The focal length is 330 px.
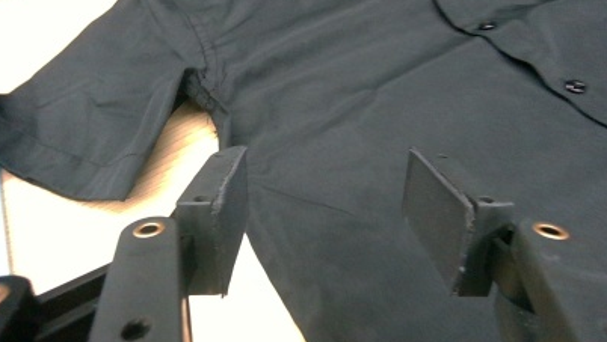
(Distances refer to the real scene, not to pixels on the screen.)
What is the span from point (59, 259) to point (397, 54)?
0.252m

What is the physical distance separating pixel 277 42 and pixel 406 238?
17.8 cm

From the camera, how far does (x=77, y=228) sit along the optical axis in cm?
18.9

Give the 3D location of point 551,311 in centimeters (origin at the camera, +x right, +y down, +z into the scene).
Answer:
(4.2, 2.4, 5.6)

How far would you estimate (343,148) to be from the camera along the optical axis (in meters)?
0.205

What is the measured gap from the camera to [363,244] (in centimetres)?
17.2

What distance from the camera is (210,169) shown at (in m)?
0.094

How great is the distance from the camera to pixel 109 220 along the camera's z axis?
7.46 inches

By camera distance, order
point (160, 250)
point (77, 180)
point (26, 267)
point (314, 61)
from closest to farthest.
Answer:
point (160, 250)
point (26, 267)
point (77, 180)
point (314, 61)

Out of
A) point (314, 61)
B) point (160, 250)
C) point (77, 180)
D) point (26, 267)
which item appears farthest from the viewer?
point (314, 61)

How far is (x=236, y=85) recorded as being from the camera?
241 mm

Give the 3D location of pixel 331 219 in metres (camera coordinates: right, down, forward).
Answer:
(0.015, 0.027, 0.181)

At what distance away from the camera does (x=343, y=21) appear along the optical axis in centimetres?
26.2

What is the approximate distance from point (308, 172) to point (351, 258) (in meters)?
0.057

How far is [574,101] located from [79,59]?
37.2 centimetres

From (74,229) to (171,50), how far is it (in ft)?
0.519

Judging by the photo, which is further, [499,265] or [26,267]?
[26,267]

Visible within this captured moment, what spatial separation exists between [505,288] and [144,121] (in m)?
0.231

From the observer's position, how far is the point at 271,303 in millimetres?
160

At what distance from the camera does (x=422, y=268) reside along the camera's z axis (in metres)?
0.163

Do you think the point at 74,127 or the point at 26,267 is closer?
the point at 26,267

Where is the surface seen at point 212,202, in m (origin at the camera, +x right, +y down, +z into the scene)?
(-0.021, 0.007, 0.077)

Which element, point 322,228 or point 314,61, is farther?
point 314,61
